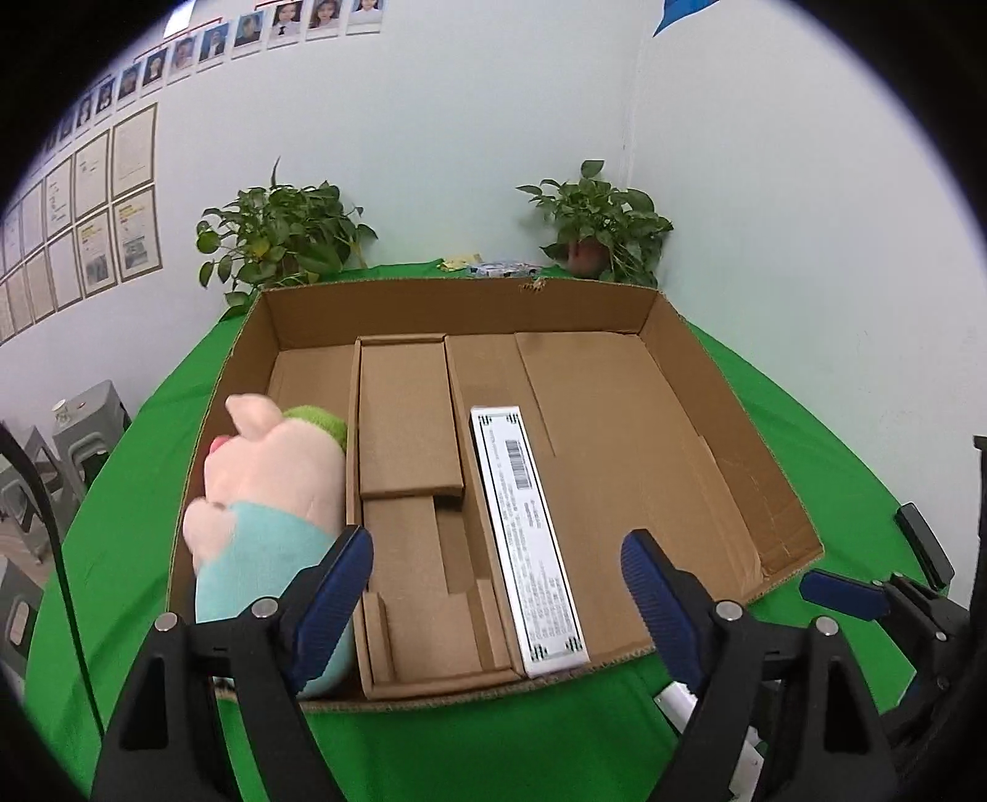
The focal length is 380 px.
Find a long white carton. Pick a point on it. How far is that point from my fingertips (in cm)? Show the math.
Where the fingertips would meet: pixel (494, 524), depth ≈ 13.1 cm
Long white carton: pixel (525, 530), depth ≈ 21.6 cm
Ahead = object depth - fingertip depth = 21.6 - 13.1 = 8.5 cm
Right of the fingertips ≈ 1.8 cm
Down from the fingertips ≈ 2.7 cm
Total distance = sqrt(ahead^2 + right^2 + down^2) = sqrt(8.5^2 + 1.8^2 + 2.7^2) = 9.1 cm
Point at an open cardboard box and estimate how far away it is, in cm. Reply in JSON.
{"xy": [728, 432], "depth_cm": 32.1}
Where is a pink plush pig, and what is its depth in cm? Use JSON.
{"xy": [266, 493], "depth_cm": 17.5}
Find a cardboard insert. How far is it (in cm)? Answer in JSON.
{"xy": [406, 420], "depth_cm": 27.3}
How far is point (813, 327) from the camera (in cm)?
53.0
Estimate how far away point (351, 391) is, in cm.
26.9
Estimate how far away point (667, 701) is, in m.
0.178
